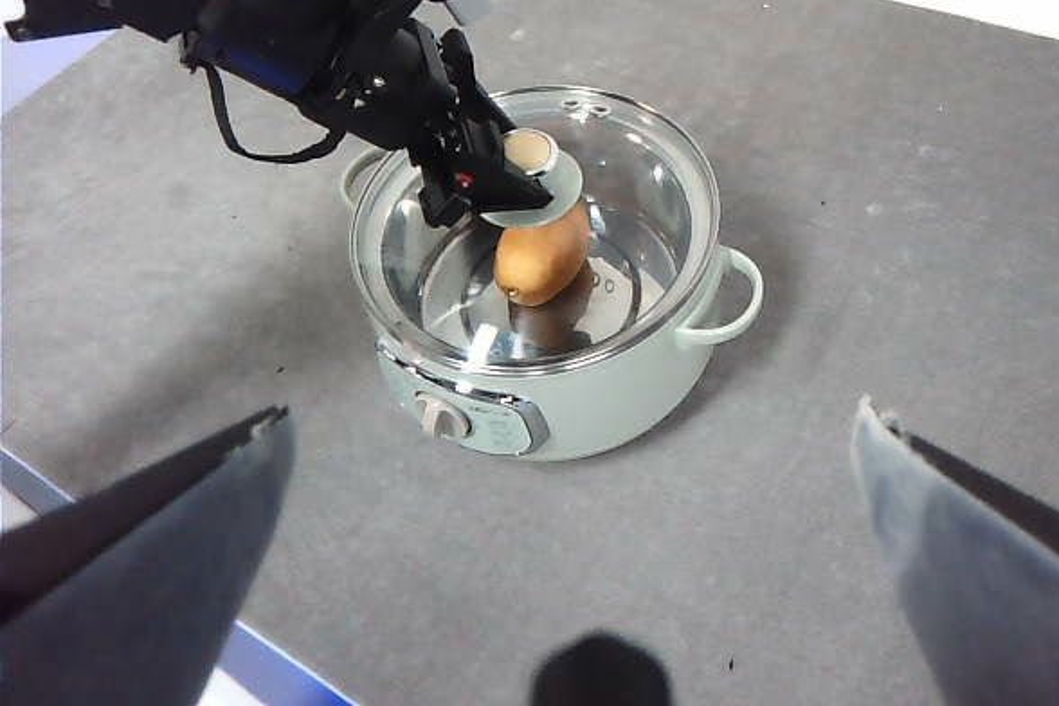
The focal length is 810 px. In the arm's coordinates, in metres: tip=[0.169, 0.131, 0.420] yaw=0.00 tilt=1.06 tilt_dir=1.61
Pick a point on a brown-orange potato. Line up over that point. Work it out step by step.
Brown-orange potato: pixel (543, 256)
Spot straight below the gripper: below the picture
Error right in the picture ≈ -0.050 m
Error up in the picture ≈ 0.290 m
Picture right, in the arm's axes = (cos(yaw), sin(yaw)) = (cos(0.00), sin(0.00)) = (1.000, 0.000)
Picture up, in the arm's axes = (-sin(yaw), cos(yaw)) = (0.000, 1.000)
Move = error right · picture right + error up · picture up = -0.050 · (1.000, 0.000) + 0.290 · (0.000, 1.000) = (-0.050, 0.290) m
Goal = tip + move = (0.169, 0.131) + (-0.050, 0.290) = (0.119, 0.421) m
Distance to move = √((-0.050)² + 0.290²) = 0.294 m
Lined up already (within 0.02 m)? 0.294 ≥ 0.02, so no
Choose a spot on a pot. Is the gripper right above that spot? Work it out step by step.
Pot: pixel (595, 391)
Spot straight below the gripper: below the picture
Error right in the picture ≈ -0.015 m
Error up in the picture ≈ 0.186 m
Picture right, in the arm's axes = (cos(yaw), sin(yaw)) = (cos(0.00), sin(0.00)) = (1.000, 0.000)
Picture up, in the arm's axes = (-sin(yaw), cos(yaw)) = (0.000, 1.000)
Move = error right · picture right + error up · picture up = -0.015 · (1.000, 0.000) + 0.186 · (0.000, 1.000) = (-0.015, 0.186) m
Goal = tip + move = (0.169, 0.131) + (-0.015, 0.186) = (0.154, 0.317) m
Distance to move = √((-0.015)² + 0.186²) = 0.187 m
Lined up (within 0.02 m)? 0.187 ≥ 0.02, so no
